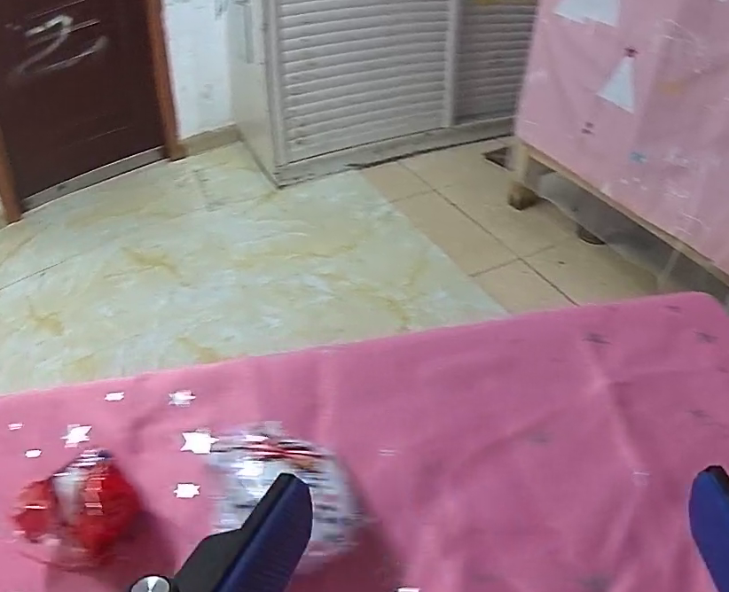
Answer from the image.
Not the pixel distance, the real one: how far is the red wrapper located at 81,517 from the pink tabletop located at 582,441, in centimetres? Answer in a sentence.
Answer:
The 3D distance between the red wrapper located at 81,517 and the pink tabletop located at 582,441 comes to 22.9 cm.
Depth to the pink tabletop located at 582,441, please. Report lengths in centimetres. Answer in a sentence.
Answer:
From where the picture was taken, the pink tabletop located at 582,441 is about 23.5 cm away.
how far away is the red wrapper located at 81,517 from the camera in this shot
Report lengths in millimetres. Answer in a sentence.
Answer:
The z-distance from the camera to the red wrapper located at 81,517 is 192 mm.
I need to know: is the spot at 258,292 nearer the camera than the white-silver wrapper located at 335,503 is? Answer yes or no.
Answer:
no
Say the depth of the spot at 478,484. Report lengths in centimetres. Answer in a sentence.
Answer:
The range from the camera to the spot at 478,484 is 22.5 cm.
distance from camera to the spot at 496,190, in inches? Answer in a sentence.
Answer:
From the viewpoint of this photo, the spot at 496,190 is 75.8 in away.
